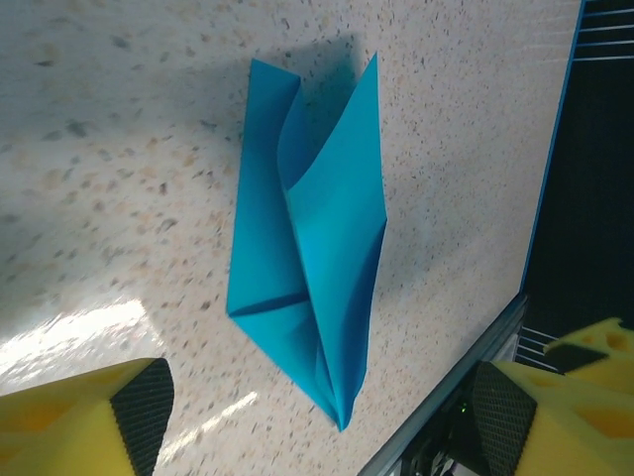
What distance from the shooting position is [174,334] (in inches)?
5.49

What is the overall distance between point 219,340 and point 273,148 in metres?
0.080

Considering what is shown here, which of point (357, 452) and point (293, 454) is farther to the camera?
point (357, 452)

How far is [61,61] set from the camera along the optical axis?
9.5 centimetres

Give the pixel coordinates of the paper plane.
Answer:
(327, 249)

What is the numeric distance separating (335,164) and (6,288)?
4.41 inches

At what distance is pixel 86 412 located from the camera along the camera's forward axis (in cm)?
6.6

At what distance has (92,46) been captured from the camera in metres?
0.099

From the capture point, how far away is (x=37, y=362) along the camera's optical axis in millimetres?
107

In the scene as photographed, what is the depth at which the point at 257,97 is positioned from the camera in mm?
142

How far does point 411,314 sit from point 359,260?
0.125 metres

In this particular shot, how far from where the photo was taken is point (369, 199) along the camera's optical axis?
193 mm

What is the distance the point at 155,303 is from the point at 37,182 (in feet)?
0.170

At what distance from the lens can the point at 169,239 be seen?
0.129 m

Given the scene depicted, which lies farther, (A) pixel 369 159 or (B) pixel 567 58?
(B) pixel 567 58

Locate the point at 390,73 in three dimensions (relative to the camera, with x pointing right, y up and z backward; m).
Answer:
(0.039, 0.086, -0.203)

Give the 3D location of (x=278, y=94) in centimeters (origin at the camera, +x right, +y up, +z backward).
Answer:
(-1.5, 5.5, -14.9)

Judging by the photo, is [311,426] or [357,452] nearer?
[311,426]
